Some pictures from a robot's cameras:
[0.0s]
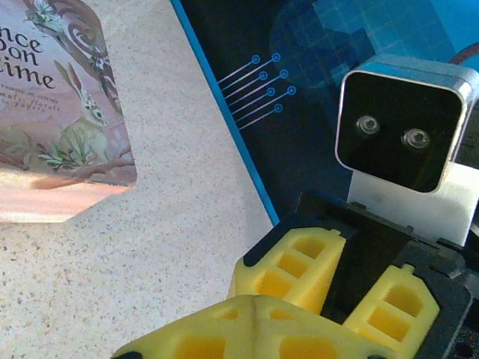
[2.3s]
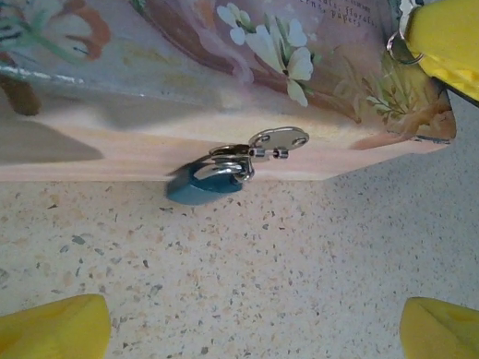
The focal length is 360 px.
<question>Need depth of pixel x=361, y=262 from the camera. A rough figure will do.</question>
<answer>0.24 m</answer>
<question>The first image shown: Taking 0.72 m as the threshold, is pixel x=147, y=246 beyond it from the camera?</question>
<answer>no</answer>
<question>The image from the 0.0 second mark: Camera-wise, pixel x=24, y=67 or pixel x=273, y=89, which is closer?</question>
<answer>pixel x=24, y=67</answer>
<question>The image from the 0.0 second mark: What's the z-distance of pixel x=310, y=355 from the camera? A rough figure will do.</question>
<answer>0.07 m</answer>
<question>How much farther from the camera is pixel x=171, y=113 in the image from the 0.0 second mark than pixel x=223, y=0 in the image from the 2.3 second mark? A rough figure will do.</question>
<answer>0.44 m</answer>
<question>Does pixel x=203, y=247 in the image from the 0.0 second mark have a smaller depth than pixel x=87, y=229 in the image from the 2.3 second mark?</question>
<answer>no</answer>
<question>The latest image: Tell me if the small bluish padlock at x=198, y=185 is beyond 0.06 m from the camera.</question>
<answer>yes</answer>
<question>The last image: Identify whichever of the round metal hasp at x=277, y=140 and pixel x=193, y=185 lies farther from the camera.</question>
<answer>pixel x=193, y=185</answer>
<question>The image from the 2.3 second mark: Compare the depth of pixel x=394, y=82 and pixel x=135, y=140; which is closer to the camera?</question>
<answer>pixel x=135, y=140</answer>
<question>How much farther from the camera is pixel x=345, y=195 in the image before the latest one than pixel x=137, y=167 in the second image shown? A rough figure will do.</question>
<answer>0.55 m</answer>
